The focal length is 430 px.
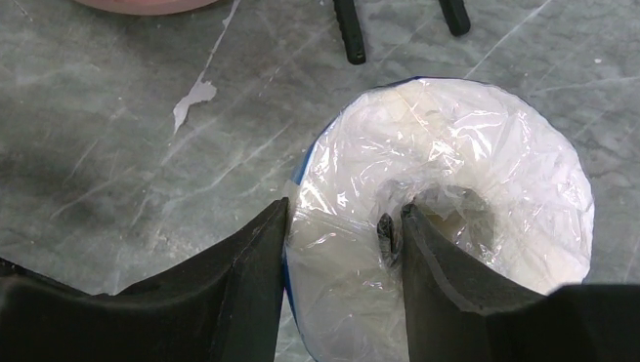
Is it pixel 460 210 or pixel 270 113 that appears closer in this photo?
pixel 460 210

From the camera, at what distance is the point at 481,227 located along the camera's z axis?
5.42 inches

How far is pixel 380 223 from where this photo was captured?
5.24 inches

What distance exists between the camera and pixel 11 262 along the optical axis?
0.25m

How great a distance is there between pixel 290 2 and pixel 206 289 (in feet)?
0.68

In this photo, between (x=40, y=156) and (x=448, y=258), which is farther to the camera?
(x=40, y=156)

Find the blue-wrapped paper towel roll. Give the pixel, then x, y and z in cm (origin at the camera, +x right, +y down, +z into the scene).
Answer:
(487, 171), at (5.5, -0.3, 13.5)

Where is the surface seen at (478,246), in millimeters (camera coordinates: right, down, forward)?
(53, 22, 139)

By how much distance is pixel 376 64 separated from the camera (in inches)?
9.61

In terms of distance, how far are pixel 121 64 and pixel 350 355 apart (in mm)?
201

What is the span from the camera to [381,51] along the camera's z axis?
0.24m

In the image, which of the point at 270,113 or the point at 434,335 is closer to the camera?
the point at 434,335

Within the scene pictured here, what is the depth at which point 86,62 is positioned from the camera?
0.802 ft

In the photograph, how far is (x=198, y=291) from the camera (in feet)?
0.25

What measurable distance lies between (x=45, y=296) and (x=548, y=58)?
0.27m

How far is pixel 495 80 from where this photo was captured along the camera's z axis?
24.4 centimetres

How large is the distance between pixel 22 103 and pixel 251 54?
127mm

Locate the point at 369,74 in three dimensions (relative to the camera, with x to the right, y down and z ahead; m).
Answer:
(0.029, -0.062, 0.244)
